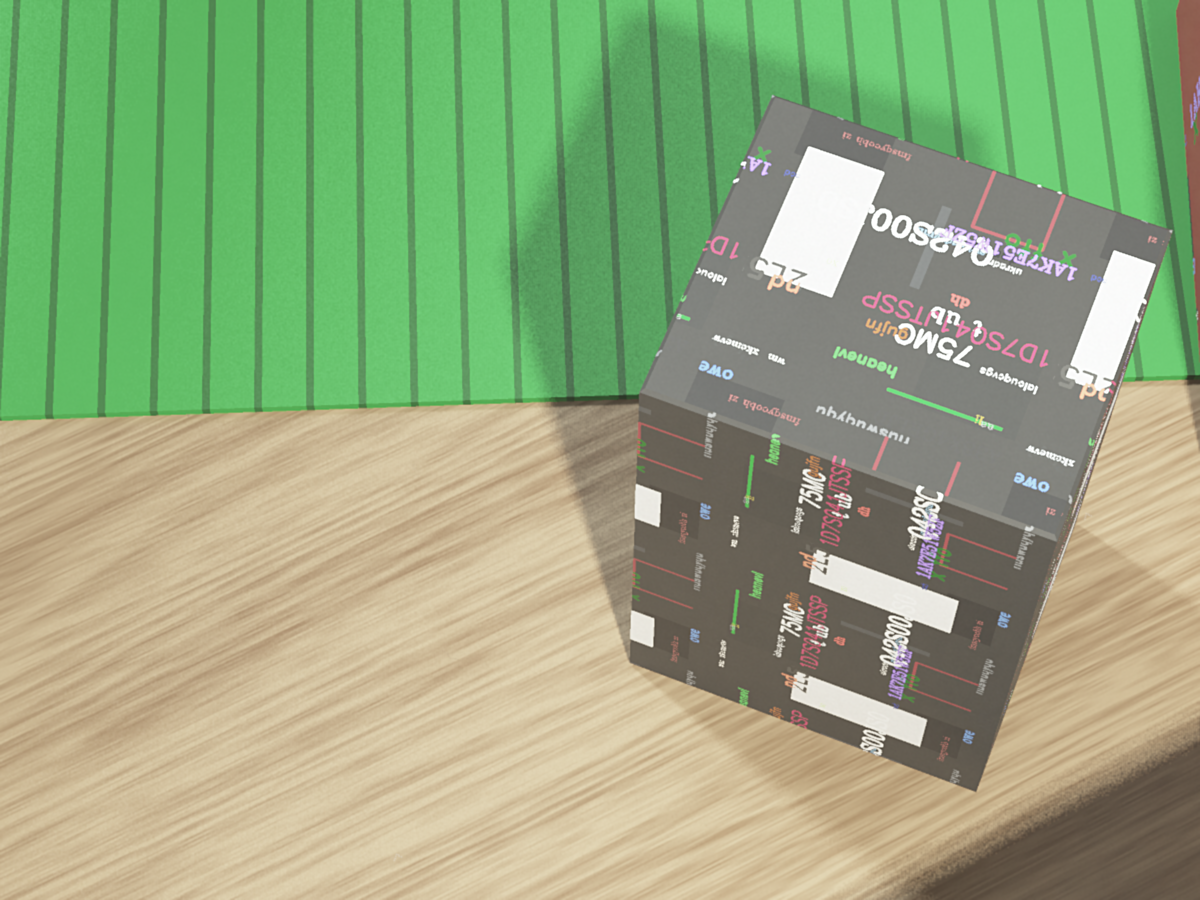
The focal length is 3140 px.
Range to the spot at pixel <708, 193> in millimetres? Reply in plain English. Relative to the camera, the spot at pixel <708, 193> sits at a depth of 729 mm.
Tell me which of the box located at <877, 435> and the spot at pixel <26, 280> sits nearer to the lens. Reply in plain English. In this photo, of the box located at <877, 435> and the spot at pixel <26, 280>, the one closer to the camera is the box located at <877, 435>.
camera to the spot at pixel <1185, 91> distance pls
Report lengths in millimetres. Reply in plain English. The distance between the lens and the spot at pixel <1185, 91> is 736 mm.
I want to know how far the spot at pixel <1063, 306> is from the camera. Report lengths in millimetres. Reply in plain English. From where the picture was taken, the spot at pixel <1063, 306> is about 573 mm away.
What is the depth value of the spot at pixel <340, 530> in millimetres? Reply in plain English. Relative to the camera, the spot at pixel <340, 530> sits at a depth of 693 mm.
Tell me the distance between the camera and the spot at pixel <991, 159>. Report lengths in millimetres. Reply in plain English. The camera depth at the spot at pixel <991, 159> is 734 mm.
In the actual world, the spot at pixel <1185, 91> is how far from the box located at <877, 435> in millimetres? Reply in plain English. In the real scene, the spot at pixel <1185, 91> and the box located at <877, 435> are separated by 212 mm, point to point.
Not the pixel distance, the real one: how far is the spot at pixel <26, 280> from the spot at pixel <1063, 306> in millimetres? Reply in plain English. The distance from the spot at pixel <26, 280> to the spot at pixel <1063, 306> is 260 mm.
